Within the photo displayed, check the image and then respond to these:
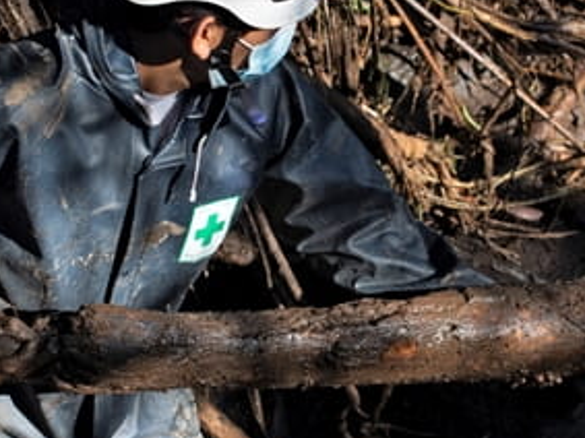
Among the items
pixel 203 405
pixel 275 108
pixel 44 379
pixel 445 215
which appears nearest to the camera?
pixel 44 379

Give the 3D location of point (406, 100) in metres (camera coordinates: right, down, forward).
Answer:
(0.40, -0.42, 4.48)

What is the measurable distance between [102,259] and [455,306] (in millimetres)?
736

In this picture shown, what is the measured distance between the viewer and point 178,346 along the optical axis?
2.32m

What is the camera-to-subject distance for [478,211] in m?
4.33

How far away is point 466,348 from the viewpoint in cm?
242

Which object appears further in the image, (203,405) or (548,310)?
(203,405)

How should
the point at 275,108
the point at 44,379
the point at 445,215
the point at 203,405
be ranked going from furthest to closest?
the point at 445,215 → the point at 203,405 → the point at 275,108 → the point at 44,379

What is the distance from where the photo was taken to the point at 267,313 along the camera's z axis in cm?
240

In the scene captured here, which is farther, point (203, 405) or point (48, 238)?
point (203, 405)

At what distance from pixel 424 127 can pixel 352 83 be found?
447mm

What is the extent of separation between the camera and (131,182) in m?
2.57

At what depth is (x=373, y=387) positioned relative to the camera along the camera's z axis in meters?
4.05

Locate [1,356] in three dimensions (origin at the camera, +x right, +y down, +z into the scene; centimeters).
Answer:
(-49, 23, 224)

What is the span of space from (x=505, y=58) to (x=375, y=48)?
1.74 feet

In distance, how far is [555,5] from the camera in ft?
16.0

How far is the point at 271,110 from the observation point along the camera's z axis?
2690 millimetres

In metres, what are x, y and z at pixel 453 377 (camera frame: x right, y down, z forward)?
(0.32, 0.31, 2.48)

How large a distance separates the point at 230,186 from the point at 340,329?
49 cm

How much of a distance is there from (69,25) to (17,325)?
23.0 inches

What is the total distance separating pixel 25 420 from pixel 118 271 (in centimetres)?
38

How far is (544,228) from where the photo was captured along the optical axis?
447 centimetres

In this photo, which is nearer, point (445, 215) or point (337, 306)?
point (337, 306)
